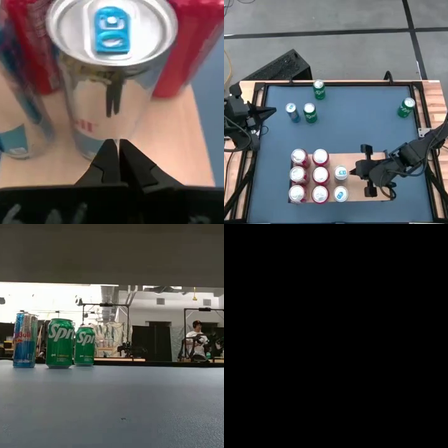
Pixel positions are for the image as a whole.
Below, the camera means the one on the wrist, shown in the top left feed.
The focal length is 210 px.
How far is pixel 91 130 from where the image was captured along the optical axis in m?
0.118

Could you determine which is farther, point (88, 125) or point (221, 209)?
point (88, 125)

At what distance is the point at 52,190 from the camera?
1.39 inches

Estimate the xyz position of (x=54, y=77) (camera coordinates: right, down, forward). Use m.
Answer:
(-0.057, -0.034, 0.202)

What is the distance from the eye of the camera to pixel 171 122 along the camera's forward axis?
21.3cm

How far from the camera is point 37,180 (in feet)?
0.572

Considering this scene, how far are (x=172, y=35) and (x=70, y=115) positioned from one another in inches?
2.78

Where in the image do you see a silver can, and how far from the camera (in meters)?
(109, 75), 0.075 meters

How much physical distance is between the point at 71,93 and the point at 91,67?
25 mm

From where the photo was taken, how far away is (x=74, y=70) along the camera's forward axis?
0.077 meters

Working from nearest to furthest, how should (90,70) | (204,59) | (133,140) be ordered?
(90,70) < (204,59) < (133,140)

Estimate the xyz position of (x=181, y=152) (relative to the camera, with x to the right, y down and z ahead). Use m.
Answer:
(0.065, 0.038, 0.198)

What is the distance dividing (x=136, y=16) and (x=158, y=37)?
14mm

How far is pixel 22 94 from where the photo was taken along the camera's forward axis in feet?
0.384

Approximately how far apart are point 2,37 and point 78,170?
128 millimetres

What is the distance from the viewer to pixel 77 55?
72mm

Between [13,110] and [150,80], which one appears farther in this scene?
[13,110]

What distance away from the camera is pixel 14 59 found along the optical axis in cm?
10.1
